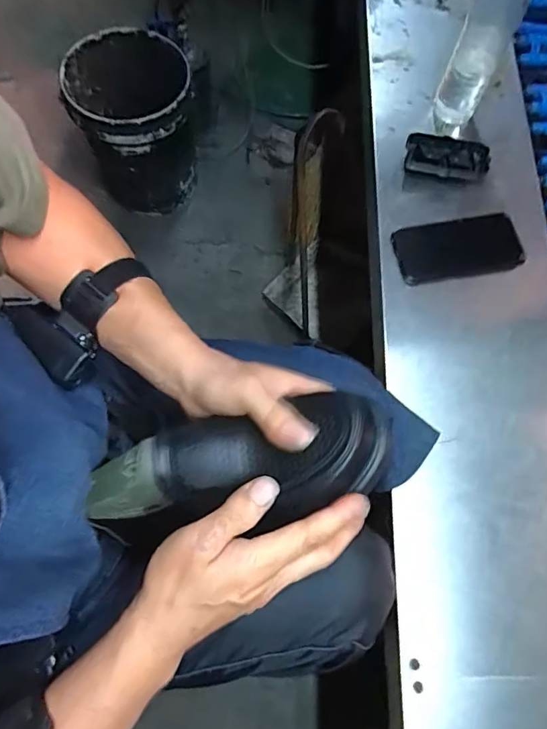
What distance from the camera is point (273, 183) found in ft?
5.108

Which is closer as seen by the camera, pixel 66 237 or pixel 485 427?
pixel 66 237

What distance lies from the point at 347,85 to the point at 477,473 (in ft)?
4.512

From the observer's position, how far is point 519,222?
634mm

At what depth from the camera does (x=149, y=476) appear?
13.55 inches

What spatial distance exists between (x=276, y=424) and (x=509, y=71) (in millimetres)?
783

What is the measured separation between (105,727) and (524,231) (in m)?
0.679

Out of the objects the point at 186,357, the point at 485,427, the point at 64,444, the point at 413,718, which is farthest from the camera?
the point at 485,427

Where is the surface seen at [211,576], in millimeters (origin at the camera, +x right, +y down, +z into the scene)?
(-37, 128, 282)

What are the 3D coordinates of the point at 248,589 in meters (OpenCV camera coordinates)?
(-0.015, 0.138, 0.287)

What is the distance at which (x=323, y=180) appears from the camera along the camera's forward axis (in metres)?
1.408

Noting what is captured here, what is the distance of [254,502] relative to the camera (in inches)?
11.83

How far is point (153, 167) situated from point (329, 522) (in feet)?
4.482

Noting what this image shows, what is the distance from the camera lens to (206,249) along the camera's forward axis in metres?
1.496

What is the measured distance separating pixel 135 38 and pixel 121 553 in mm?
1338

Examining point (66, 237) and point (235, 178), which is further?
point (235, 178)

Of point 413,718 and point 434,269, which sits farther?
point 434,269

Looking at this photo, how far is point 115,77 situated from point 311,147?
0.577 meters

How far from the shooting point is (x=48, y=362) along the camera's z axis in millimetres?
378

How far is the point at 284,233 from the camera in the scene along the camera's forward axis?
1447 mm

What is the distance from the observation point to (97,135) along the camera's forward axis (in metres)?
1.183

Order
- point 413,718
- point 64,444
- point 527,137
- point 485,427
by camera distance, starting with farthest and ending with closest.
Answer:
point 527,137 → point 485,427 → point 413,718 → point 64,444

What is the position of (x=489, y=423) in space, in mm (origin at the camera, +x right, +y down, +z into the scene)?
(259, 71, 560)
